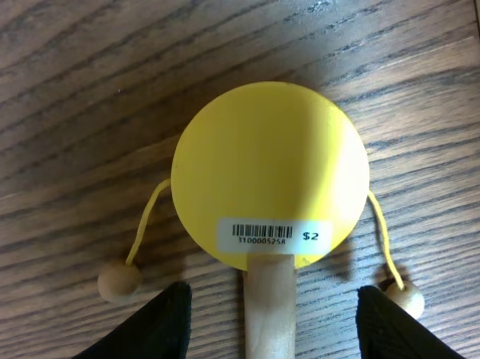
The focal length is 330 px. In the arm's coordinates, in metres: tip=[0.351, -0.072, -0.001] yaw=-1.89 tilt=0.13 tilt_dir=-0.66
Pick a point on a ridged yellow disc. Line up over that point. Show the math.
Ridged yellow disc: at (271, 162)
Where the gripper would land: (273, 297)
Offset right in the image ≈ -0.001 m
Offset up in the image ≈ 0.042 m
Image right, in the arm's axes = (cos(yaw), sin(yaw)) = (cos(-1.89), sin(-1.89)) = (-0.314, -0.949)
Image up, in the arm's axes = (-sin(yaw), cos(yaw)) = (0.949, -0.314)
Move = offset right × image right + offset up × image up = -0.001 × (-0.314, -0.949) + 0.042 × (0.949, -0.314) = (0.040, -0.012) m
Goal = tip + move = (0.351, -0.072) + (0.040, -0.012) = (0.391, -0.084) m
Distance to move = √(0.040² + (-0.012)²) = 0.042 m
Lined up before the move (within 0.02 m)? 0.042 ≥ 0.02, so no
